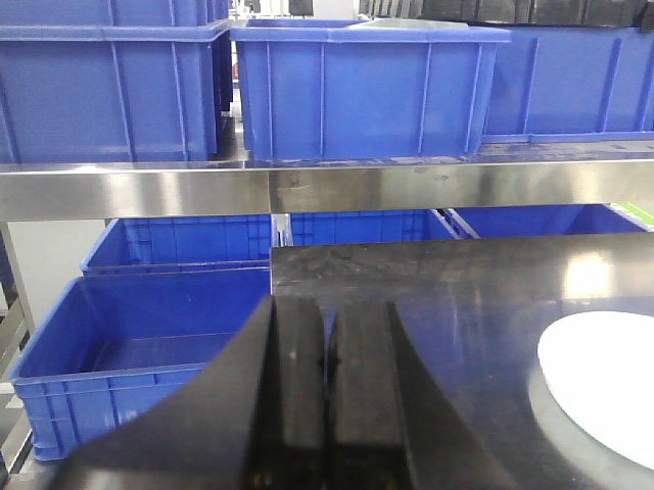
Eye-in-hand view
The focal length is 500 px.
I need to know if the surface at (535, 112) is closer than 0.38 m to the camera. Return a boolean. False
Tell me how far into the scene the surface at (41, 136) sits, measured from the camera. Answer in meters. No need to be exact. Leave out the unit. 0.61
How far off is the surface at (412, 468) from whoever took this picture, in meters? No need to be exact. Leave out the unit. 0.06
